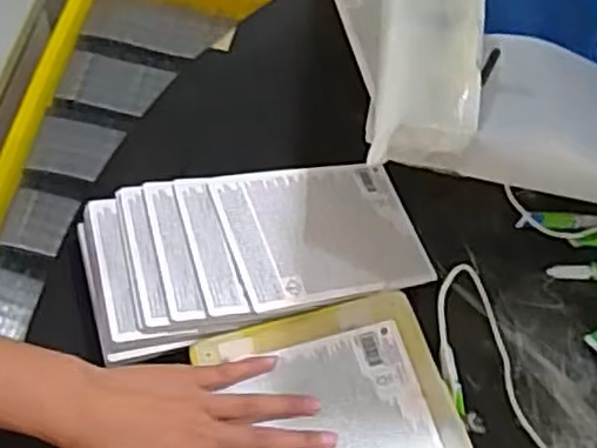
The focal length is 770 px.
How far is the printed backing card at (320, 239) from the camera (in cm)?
60.4
